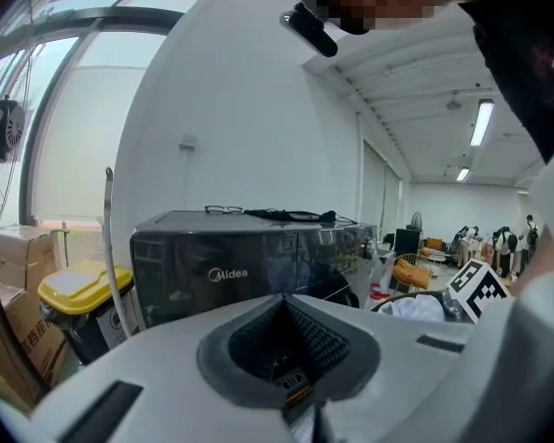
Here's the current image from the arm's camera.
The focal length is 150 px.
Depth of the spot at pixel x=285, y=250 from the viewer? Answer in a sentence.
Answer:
Along the camera's viewing axis, the spot at pixel x=285, y=250 is 8.3 inches out.
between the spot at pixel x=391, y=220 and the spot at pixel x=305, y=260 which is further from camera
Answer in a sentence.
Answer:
Seen from the camera, of the spot at pixel x=391, y=220 and the spot at pixel x=305, y=260 the further one is the spot at pixel x=391, y=220.
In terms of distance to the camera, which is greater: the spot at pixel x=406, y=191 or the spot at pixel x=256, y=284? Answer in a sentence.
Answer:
From the camera's viewpoint, the farther of the spot at pixel x=406, y=191 and the spot at pixel x=256, y=284 is the spot at pixel x=406, y=191.
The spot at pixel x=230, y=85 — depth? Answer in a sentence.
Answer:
The camera sees the spot at pixel x=230, y=85 at a depth of 30.8 inches.
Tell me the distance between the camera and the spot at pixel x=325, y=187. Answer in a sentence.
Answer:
The camera is separated from the spot at pixel x=325, y=187 by 56.2 inches.
